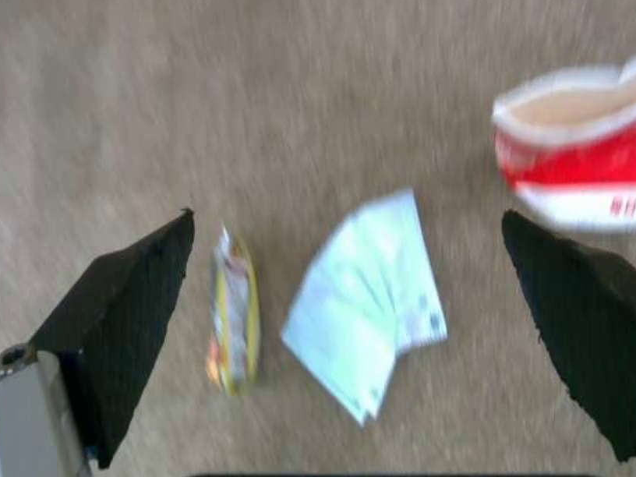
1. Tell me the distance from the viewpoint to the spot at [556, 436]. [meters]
0.253
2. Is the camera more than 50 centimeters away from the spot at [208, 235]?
No.
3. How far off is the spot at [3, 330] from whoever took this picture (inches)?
15.9
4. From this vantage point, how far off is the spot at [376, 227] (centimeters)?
30.2
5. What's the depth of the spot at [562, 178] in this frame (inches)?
10.1
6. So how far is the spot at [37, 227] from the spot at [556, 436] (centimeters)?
51.2
